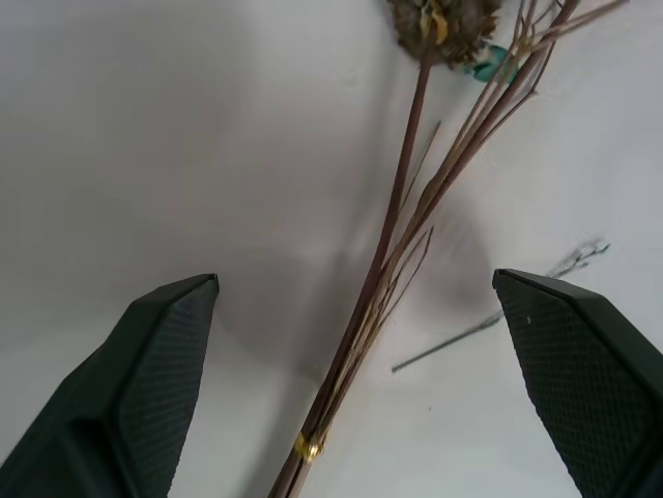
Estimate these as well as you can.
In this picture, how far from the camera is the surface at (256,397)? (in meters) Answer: around 0.106 meters
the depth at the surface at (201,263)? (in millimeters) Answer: around 102 millimeters
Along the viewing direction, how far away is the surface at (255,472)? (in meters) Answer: around 0.106 meters
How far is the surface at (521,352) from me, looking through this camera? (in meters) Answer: around 0.093 meters
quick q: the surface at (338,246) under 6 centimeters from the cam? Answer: no
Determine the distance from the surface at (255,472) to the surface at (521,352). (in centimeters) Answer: around 7.3 centimeters
